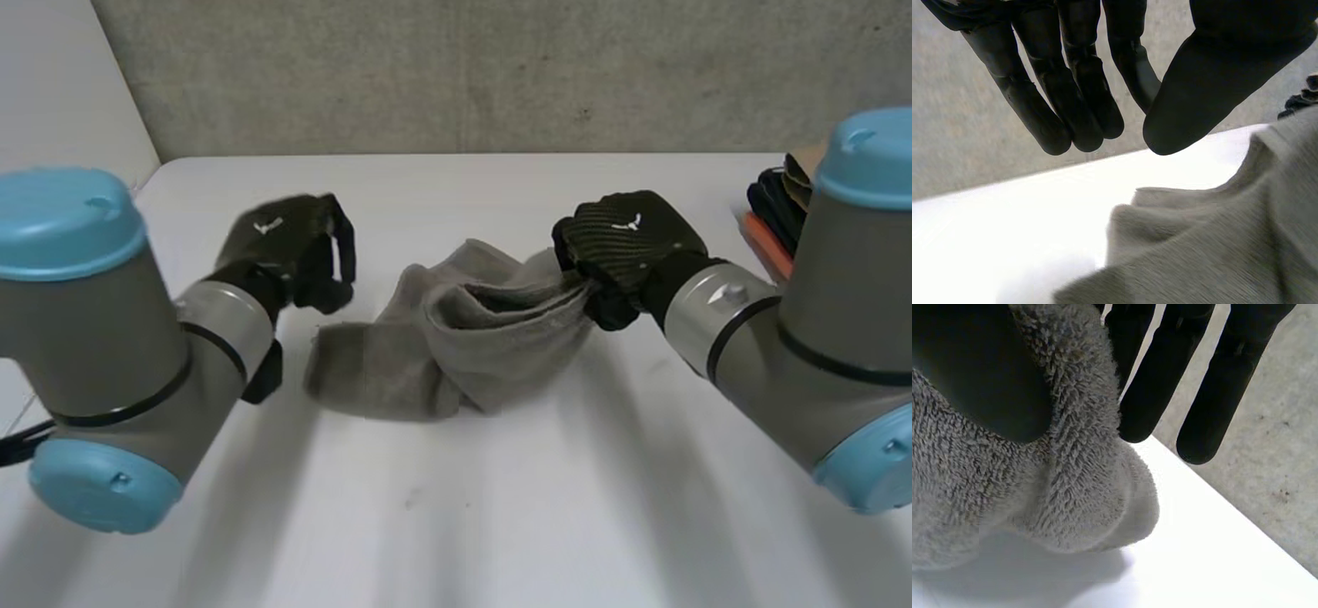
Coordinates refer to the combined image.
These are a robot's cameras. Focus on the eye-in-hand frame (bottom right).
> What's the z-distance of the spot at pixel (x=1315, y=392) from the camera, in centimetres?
~57.0 cm
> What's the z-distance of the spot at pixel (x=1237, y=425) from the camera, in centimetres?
~64.1 cm
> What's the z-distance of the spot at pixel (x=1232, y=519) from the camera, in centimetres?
~61.2 cm
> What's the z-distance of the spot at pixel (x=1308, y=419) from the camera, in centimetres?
~58.0 cm
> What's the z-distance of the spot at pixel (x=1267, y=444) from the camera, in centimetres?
~61.7 cm
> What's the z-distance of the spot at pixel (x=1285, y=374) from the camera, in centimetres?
~59.1 cm
